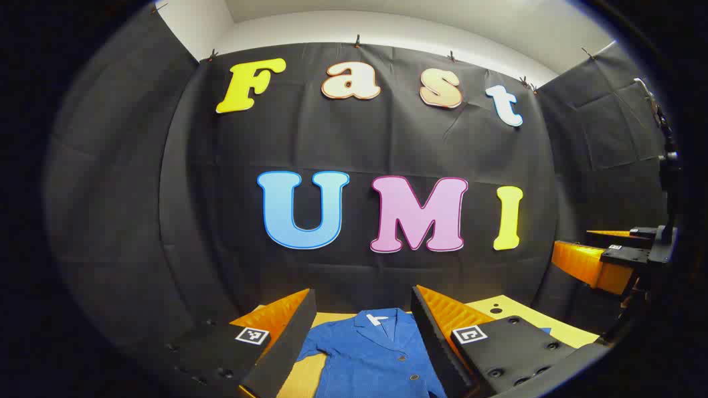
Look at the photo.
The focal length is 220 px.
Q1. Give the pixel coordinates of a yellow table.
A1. <512, 305>

